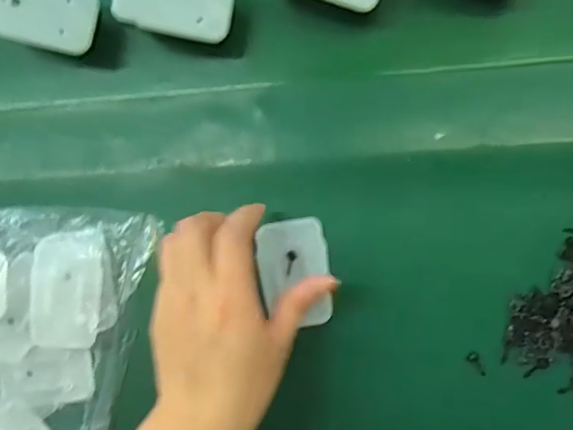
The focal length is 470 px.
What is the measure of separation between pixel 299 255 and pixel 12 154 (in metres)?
0.20

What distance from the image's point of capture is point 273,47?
14.49 inches

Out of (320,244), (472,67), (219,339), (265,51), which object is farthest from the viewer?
(472,67)

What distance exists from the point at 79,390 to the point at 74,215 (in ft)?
0.39

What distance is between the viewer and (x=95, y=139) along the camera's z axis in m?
0.34

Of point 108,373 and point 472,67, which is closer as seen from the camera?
point 108,373

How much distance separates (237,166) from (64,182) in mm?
117

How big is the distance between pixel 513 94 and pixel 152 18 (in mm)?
304

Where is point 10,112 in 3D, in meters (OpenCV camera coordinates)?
(-0.175, -0.064, 0.332)

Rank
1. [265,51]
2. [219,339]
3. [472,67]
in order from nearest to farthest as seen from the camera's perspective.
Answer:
[219,339], [265,51], [472,67]

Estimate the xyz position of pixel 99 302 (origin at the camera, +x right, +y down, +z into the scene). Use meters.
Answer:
(-0.122, 0.058, 0.326)

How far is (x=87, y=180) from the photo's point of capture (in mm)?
340

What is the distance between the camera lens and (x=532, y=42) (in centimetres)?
40.4

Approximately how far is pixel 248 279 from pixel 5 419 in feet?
0.68

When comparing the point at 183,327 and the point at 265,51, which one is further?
the point at 265,51

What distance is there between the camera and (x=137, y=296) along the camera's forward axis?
1.088 ft

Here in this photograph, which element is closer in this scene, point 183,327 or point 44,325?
point 183,327

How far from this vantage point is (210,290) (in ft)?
0.85

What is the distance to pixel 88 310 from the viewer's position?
0.32 metres

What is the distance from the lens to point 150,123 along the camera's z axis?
13.14 inches

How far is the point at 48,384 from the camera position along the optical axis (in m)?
0.34

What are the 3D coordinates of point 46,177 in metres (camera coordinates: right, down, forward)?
(-0.159, -0.024, 0.341)

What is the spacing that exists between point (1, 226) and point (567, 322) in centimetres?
36.8
